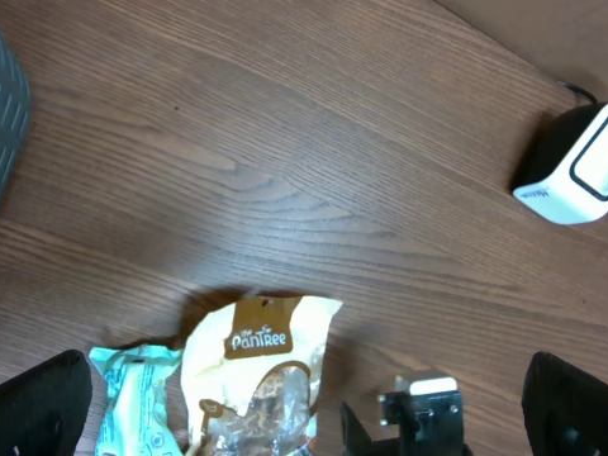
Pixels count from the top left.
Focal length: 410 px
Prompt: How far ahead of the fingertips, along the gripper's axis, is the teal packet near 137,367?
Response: About 18.5 centimeters.

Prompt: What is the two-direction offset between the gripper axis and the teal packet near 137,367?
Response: The in-plane displacement from the gripper axis to the teal packet near 137,367 amounts to 13.7 centimeters left and 18.2 centimeters down.

